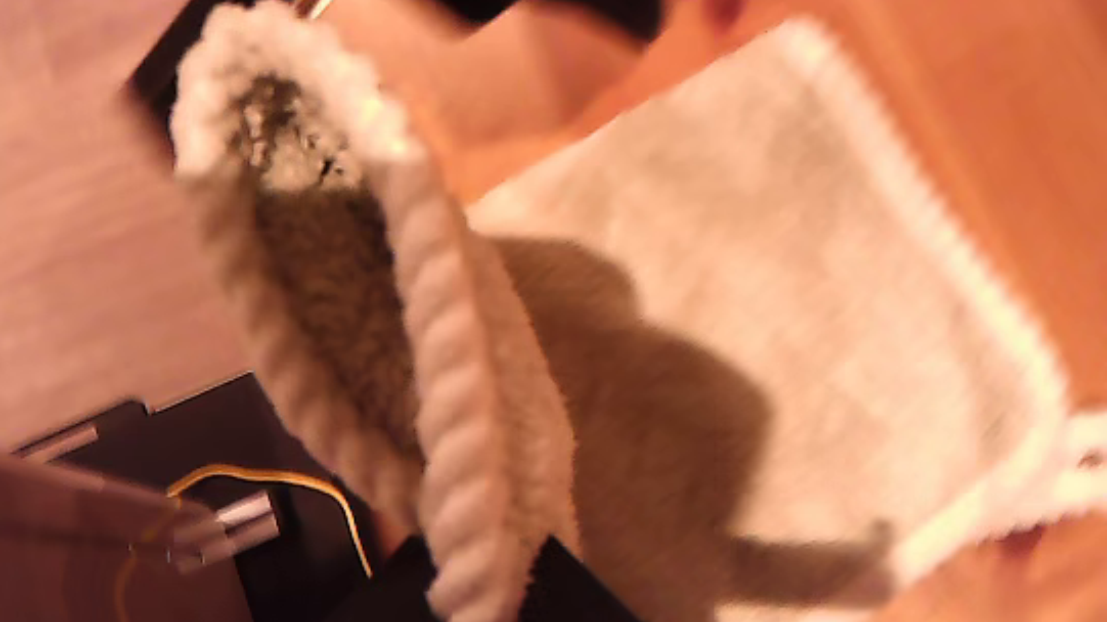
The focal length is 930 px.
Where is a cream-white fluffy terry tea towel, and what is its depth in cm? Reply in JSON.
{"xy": [813, 391], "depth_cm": 23.5}
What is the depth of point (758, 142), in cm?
25.1
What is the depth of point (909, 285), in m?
0.24
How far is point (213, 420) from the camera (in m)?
0.95
